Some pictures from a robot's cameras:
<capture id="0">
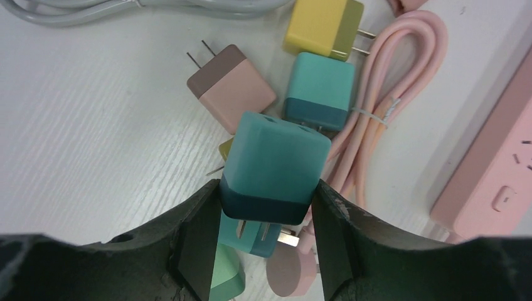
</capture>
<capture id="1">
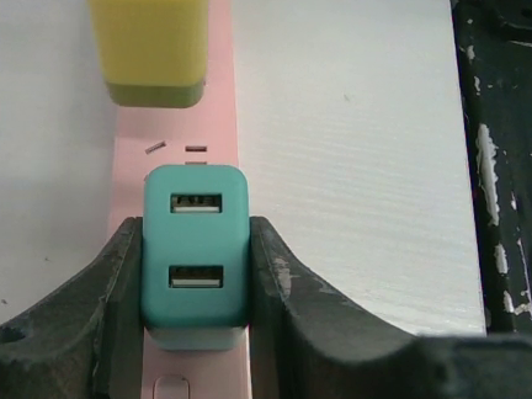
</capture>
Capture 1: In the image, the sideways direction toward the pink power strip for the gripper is left.
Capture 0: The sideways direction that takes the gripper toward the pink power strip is right.
